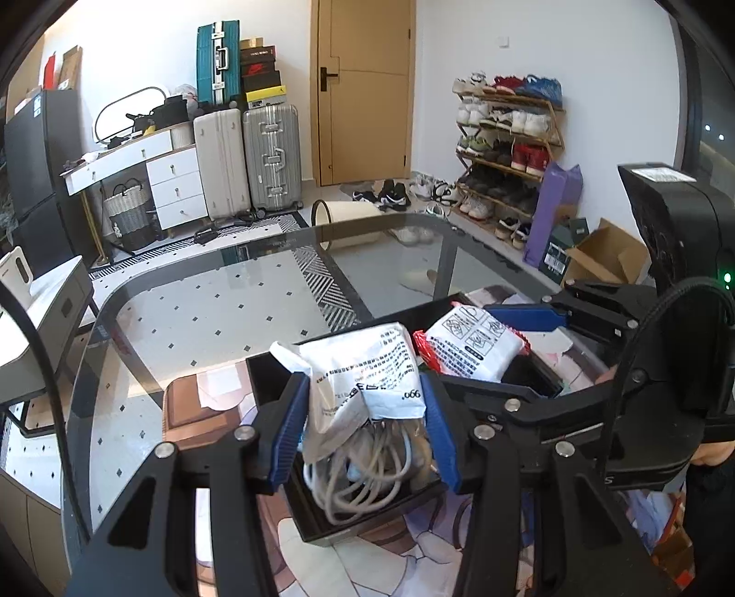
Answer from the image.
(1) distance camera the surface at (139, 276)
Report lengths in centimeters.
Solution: Close to 39.4 centimeters.
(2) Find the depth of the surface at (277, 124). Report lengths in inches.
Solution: I'd estimate 53.9 inches.
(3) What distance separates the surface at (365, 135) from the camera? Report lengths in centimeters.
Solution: Somewhere near 210.2 centimeters.
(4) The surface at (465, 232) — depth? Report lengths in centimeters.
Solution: Maybe 51.8 centimeters.
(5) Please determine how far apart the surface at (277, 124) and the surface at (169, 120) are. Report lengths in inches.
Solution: I get 27.6 inches.
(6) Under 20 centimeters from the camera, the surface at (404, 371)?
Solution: Yes
